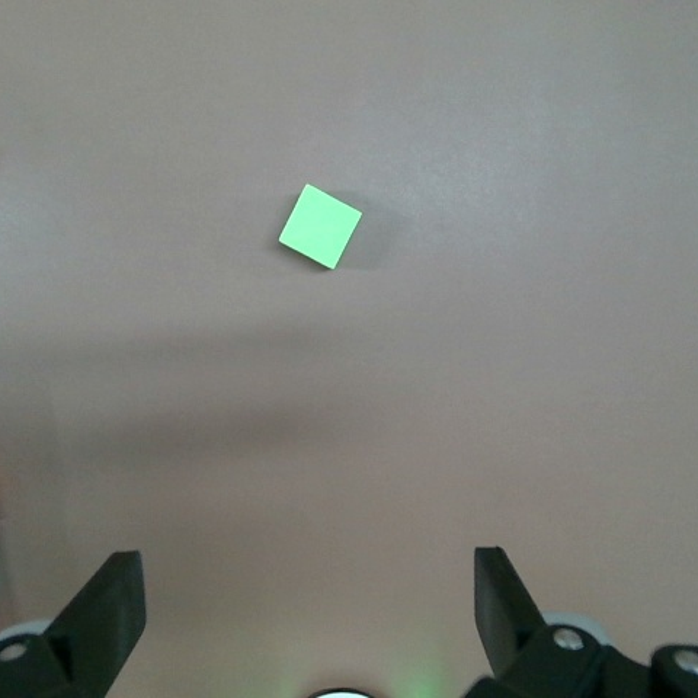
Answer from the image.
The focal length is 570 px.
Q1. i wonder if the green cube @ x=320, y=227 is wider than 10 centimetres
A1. no

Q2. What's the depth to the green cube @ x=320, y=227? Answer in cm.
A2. ~54.0 centimetres

